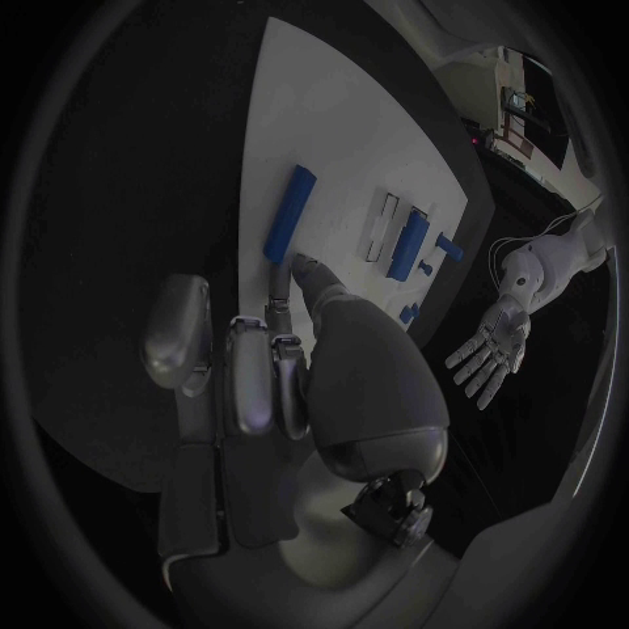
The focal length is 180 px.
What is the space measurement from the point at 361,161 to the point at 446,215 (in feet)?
0.720

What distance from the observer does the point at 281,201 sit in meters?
0.109

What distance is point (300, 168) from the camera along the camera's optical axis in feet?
0.315

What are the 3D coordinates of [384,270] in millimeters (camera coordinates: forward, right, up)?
(207, 93, 43)

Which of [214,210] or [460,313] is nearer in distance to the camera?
[214,210]

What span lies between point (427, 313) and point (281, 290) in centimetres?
44.6

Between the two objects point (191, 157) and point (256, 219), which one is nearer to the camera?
point (191, 157)

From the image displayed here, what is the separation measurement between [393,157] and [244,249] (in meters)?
0.153

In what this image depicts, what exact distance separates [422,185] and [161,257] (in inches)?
10.46

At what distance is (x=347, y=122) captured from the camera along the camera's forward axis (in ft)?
0.326

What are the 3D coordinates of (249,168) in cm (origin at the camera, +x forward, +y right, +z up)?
(8.7, -3.6, 6.9)

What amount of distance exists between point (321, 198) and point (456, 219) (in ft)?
1.052

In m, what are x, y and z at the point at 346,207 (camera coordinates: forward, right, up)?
(0.138, 0.031, 0.072)

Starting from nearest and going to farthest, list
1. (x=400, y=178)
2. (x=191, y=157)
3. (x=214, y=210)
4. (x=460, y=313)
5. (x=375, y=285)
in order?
1. (x=191, y=157)
2. (x=214, y=210)
3. (x=400, y=178)
4. (x=375, y=285)
5. (x=460, y=313)

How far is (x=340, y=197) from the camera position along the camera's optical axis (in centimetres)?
13.1

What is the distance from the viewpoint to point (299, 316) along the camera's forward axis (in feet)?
0.584

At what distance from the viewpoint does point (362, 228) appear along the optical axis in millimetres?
157

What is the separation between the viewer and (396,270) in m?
0.177

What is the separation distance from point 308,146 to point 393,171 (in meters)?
0.096

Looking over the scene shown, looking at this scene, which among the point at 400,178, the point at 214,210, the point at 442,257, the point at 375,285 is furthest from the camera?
the point at 442,257

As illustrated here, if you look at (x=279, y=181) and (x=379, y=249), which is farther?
(x=379, y=249)

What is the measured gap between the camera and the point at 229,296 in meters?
0.130

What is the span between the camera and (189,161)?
6.9 cm
